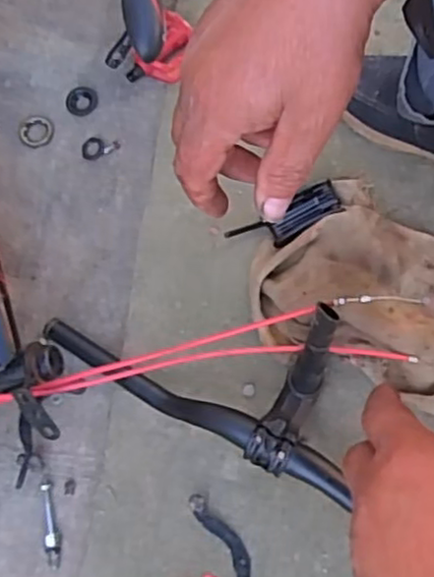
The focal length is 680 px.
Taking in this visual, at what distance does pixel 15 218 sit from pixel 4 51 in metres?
0.21

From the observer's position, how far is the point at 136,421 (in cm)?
72.3

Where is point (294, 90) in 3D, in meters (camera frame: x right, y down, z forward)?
(0.034, -0.087, 0.292)

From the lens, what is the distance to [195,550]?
692mm

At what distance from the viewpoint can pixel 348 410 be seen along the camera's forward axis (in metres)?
0.70

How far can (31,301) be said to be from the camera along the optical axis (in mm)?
759

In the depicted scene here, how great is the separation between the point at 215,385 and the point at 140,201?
8.63 inches

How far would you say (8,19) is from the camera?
2.746 feet

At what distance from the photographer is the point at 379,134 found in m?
0.75

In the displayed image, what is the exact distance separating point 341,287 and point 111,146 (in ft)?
1.02

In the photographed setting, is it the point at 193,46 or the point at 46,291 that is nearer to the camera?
the point at 193,46

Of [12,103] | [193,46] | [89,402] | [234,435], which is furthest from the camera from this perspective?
[12,103]

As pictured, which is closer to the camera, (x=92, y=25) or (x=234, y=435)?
(x=234, y=435)

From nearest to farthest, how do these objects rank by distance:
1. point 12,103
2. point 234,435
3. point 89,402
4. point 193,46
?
point 193,46 → point 234,435 → point 89,402 → point 12,103

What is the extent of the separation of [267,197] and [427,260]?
1.381 feet

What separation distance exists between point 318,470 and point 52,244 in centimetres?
37.5

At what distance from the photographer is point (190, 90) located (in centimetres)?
31.4

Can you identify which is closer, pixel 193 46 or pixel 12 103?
pixel 193 46

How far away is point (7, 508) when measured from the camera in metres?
0.72

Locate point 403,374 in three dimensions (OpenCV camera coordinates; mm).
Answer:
(190, 86, 692)

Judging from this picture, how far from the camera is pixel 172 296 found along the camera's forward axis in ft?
2.46

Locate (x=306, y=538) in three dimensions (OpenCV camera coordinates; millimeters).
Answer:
(89, 239, 684)

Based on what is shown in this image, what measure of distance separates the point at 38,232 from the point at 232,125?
0.52 m
